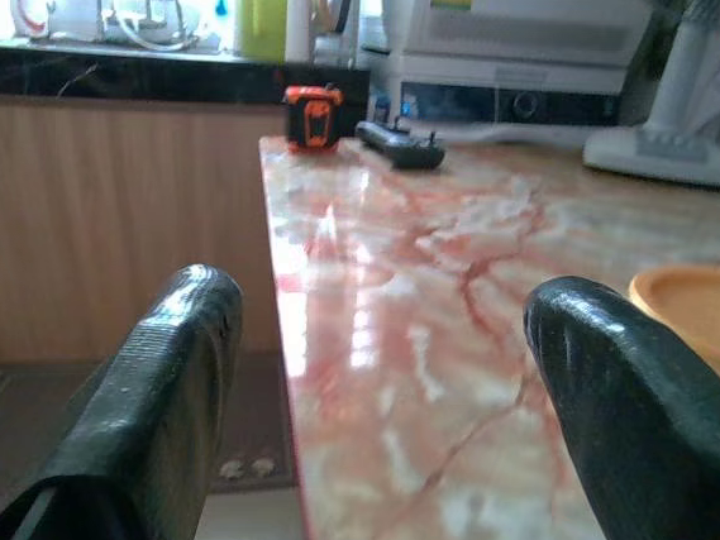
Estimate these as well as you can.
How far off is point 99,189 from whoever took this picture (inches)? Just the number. 45.2
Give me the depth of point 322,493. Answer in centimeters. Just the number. 22.1
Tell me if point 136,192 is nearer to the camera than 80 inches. yes
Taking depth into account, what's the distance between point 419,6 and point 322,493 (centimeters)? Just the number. 102.8
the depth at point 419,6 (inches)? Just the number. 40.3
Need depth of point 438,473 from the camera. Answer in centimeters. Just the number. 23.3
